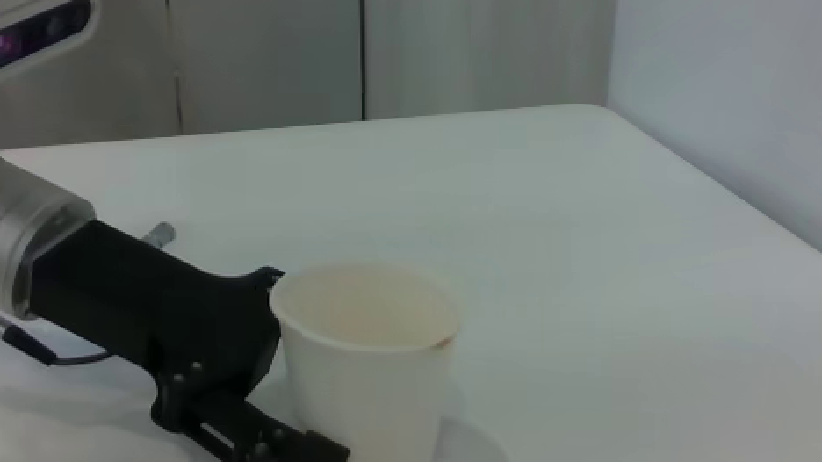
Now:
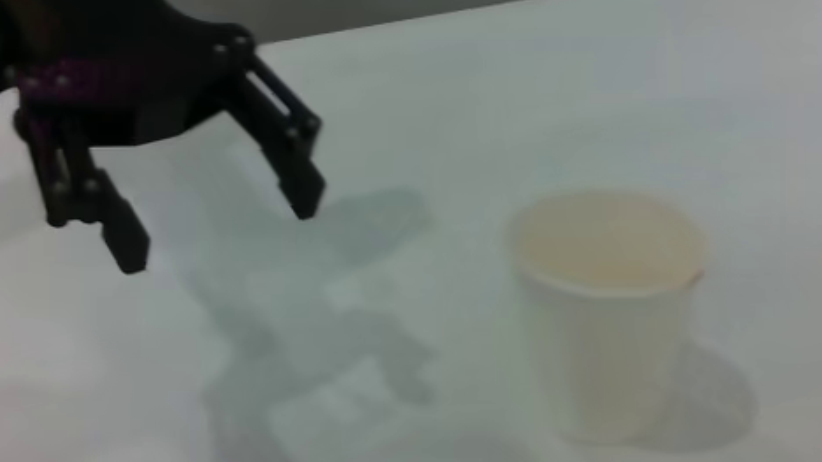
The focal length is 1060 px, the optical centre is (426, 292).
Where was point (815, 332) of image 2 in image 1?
[600, 414]
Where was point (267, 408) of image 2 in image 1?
out of view
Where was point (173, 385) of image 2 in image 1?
out of view
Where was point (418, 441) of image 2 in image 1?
out of view
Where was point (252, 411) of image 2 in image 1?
out of view
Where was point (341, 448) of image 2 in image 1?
out of view
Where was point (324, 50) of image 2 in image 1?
[146, 150]
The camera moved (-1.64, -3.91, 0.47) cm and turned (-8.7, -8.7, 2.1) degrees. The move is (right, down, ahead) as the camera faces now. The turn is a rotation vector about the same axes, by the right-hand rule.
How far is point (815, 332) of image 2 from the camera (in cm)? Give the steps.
In image 1: (600, 414)
Lens distortion: small
With the camera's turn undone = (600, 414) rotated by (8.7, 8.7, -2.1) degrees = (771, 244)
Disparity in y = 244 - 332 = -88 px
Pixels from centre = 244 - 292 = -48 px
Depth = (focal length * move down - pixels from centre * move ahead) / disparity = (1060 * (-3.91) - (-48) * 0.47) / (-88) = (-4144.6 - (-22.56)) / (-88) = -4122.04 / (-88) = 46.8 cm
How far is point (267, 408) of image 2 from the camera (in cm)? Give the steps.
In image 1: out of view, so can't triangulate
Depth by eye: about 45.4 cm
